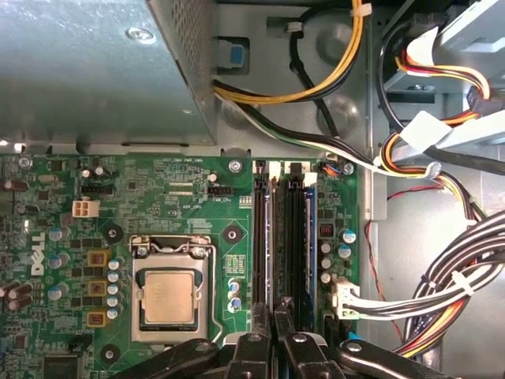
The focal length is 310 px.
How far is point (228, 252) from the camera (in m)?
0.199
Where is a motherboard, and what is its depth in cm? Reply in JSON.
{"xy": [136, 254], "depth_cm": 19.5}
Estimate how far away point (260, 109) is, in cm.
21.3
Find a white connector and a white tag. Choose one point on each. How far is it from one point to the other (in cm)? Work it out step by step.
White connector: pixel (84, 208), depth ≈ 18.6 cm
White tag: pixel (424, 130), depth ≈ 13.2 cm
Difference across the image ≈ 17.7 cm
Depth difference = 18.6 - 13.2 = 5.4 cm
Distance = √(difference across the image² + depth difference²) = √(17.7² + 5.4²) = 18.5 cm
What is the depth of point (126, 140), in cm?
19.9
